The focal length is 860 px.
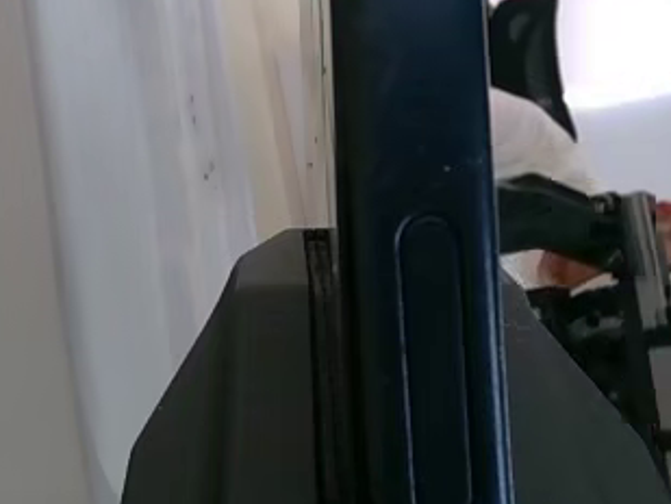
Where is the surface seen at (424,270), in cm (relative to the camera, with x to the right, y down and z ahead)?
(0.6, 0.1, 5.9)

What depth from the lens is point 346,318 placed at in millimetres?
60

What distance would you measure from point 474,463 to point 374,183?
2.0 cm

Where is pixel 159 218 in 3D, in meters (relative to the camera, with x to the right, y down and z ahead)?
(-0.046, -0.009, 0.221)

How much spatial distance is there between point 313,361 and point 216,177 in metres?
0.199

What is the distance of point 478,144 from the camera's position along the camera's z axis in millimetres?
60

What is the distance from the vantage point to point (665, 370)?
0.215 m

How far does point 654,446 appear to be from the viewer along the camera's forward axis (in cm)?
21.3

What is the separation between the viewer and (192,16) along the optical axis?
0.273 metres

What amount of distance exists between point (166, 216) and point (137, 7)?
0.196 feet

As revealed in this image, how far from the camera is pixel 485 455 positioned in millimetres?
59

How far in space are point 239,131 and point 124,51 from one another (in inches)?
3.18

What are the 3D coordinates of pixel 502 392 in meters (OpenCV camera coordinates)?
(0.011, 0.010, 0.060)

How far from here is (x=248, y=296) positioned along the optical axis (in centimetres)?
7.6

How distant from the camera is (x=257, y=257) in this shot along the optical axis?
0.084 meters

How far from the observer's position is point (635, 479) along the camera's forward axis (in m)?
0.069
